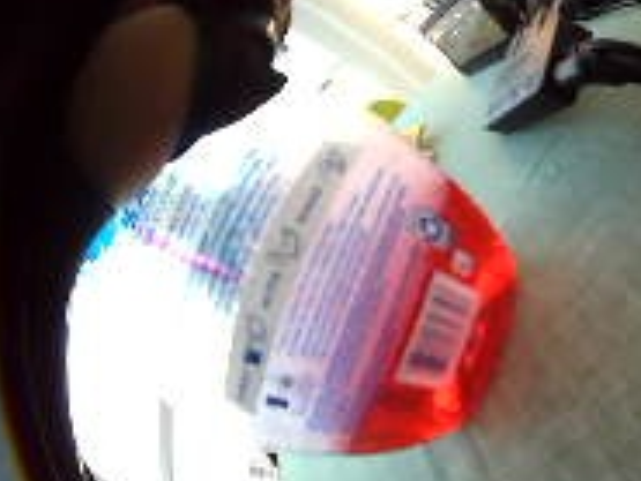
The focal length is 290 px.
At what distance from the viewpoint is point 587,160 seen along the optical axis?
3.13 inches

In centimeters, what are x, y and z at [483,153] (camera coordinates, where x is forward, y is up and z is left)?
(16.7, 6.3, -10.4)

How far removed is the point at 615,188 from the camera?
0.06 metres

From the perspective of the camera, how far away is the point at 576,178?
0.269 ft

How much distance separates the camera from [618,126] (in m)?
0.07

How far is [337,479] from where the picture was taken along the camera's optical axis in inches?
6.47

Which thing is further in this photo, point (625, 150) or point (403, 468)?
point (403, 468)

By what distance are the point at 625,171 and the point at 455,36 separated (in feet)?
1.09

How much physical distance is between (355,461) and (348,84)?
239.4 centimetres

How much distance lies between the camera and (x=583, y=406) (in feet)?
0.14

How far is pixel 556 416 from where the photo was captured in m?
0.05

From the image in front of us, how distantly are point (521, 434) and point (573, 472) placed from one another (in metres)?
0.02

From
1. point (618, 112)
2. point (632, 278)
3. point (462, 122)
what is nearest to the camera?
point (632, 278)

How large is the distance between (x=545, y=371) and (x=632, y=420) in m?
0.03

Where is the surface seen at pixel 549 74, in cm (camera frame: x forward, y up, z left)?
(7.4, 7.2, -7.7)

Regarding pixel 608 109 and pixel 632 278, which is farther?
pixel 608 109

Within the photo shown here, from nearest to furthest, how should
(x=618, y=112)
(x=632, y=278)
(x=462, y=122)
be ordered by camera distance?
1. (x=632, y=278)
2. (x=618, y=112)
3. (x=462, y=122)

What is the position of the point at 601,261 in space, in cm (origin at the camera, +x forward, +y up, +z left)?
(5.8, -0.4, -8.7)

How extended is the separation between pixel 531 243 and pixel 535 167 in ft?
0.16

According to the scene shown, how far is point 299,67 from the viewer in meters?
2.08

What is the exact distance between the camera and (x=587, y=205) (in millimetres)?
72

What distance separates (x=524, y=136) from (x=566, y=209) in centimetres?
7.5
